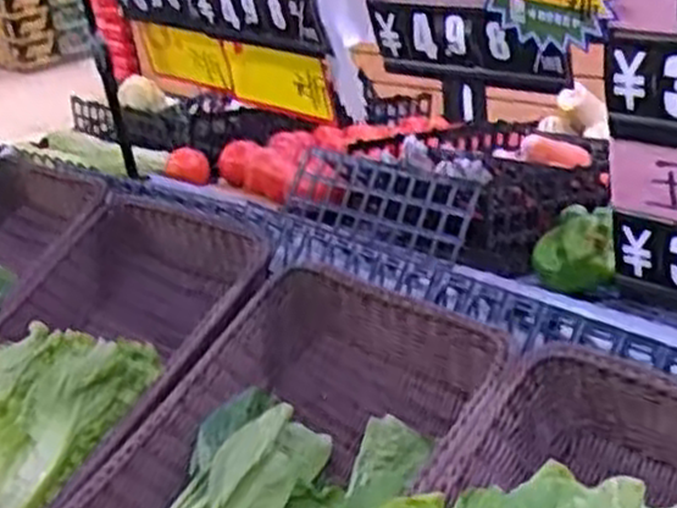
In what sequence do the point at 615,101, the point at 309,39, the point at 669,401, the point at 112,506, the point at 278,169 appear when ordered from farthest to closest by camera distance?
the point at 278,169 > the point at 309,39 > the point at 112,506 > the point at 615,101 > the point at 669,401

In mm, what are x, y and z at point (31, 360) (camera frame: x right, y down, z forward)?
(-275, 96, 862)

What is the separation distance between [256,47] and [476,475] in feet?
2.116

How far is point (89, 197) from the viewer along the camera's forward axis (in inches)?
43.80

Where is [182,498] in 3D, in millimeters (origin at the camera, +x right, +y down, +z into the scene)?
(-132, 208, 811)

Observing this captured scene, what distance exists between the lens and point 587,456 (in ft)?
2.268

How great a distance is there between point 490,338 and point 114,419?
1.139ft

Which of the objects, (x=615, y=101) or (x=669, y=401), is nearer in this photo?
(x=669, y=401)

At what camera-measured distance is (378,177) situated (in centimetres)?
113.6

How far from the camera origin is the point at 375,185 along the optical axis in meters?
1.138

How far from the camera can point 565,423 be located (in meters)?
0.708

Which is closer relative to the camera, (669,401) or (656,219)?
(669,401)

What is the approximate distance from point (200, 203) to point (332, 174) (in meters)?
0.165

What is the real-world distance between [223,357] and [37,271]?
0.294 m

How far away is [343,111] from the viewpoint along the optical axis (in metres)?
1.069

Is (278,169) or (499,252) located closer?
(499,252)

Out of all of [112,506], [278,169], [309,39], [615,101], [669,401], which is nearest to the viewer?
[669,401]

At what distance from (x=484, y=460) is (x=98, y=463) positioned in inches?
13.61

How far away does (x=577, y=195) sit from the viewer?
113.7 cm

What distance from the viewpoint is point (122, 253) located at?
3.558 feet

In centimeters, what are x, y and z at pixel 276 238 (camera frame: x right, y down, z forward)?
(-6.5, -1.6, 101.0)

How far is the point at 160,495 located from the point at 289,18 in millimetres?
512

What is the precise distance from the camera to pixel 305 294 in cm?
90.0
